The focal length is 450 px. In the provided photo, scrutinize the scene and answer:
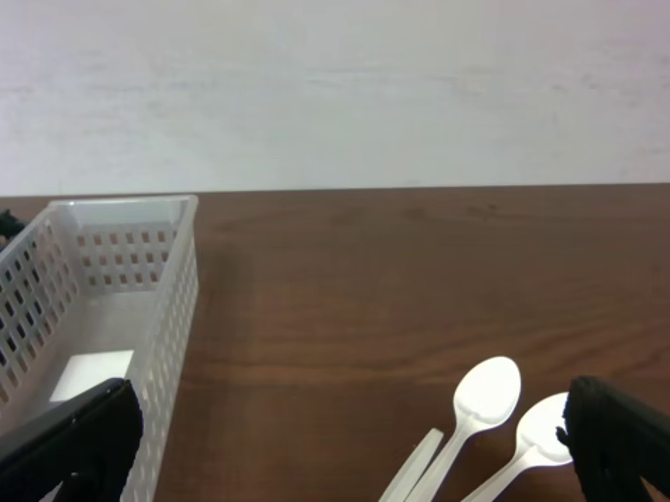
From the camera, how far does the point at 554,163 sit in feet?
2.00

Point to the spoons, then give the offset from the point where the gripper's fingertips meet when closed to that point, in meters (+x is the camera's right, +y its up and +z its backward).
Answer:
[487, 405], offset (0.098, -0.066, -0.198)

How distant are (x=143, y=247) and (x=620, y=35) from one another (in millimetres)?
582

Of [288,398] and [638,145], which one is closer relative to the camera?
[288,398]

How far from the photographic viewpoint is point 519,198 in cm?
58.9

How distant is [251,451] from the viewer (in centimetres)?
27.9

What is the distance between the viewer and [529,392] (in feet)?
1.02

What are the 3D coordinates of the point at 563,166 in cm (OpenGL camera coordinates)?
(31.2, 11.5, -61.0)

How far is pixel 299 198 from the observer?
0.60 metres

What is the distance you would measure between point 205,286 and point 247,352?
105 mm

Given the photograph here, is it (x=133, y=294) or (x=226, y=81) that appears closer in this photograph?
(x=133, y=294)

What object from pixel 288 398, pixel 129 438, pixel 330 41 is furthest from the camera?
pixel 330 41

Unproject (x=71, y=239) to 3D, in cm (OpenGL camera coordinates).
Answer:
(-22.5, 1.0, -38.9)

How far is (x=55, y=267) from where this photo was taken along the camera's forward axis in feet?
1.23

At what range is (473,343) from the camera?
0.35 metres

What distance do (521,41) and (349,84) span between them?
21.0 centimetres

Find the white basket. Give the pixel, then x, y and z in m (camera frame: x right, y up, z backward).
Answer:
(70,347), at (-0.209, -0.077, -0.360)

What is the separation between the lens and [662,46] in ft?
1.75

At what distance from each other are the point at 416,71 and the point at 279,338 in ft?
1.21
